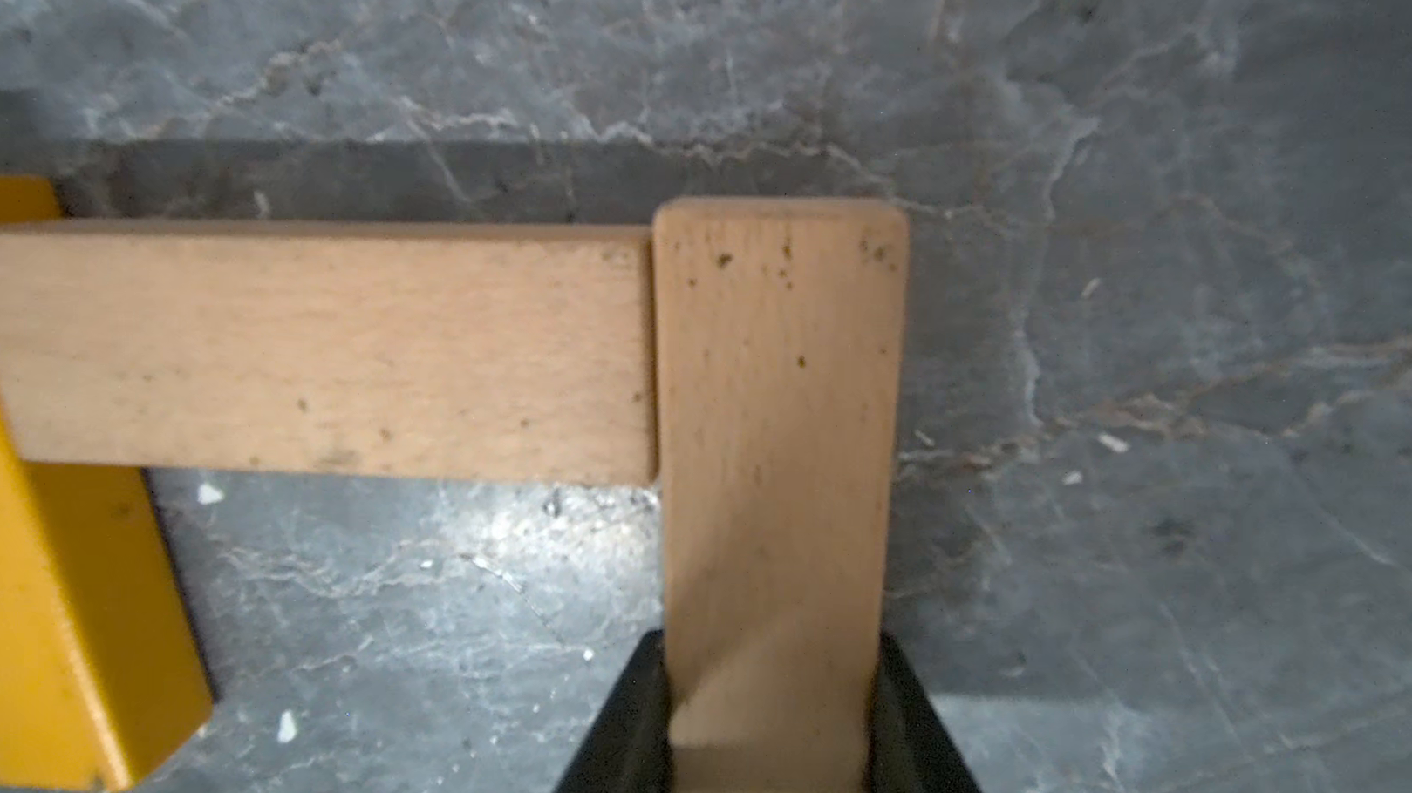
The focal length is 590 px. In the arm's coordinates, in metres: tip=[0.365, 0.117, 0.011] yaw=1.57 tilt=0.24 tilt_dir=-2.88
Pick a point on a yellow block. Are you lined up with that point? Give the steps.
Yellow block: pixel (86, 680)
Going straight down, the gripper lands at: (778, 660)
Gap right in the picture ≈ -0.106 m
Gap up in the picture ≈ 0.000 m
Picture right, in the arm's axes = (cos(yaw), sin(yaw)) = (cos(1.57), sin(1.57)) = (0.001, 1.000)
Picture up, in the arm's axes = (-sin(yaw), cos(yaw)) = (-1.000, 0.001)
Move = gap right × picture right + gap up × picture up = -0.106 × (0.001, 1.000) + 0.000 × (-1.000, 0.001) = (0.000, -0.106) m
Goal = tip + move = (0.365, 0.117) + (0.000, -0.106) = (0.365, 0.011) m
Distance to move = √(0.000² + (-0.106)²) = 0.106 m
Lined up (within 0.02 m)? 0.106 ≥ 0.02, so no
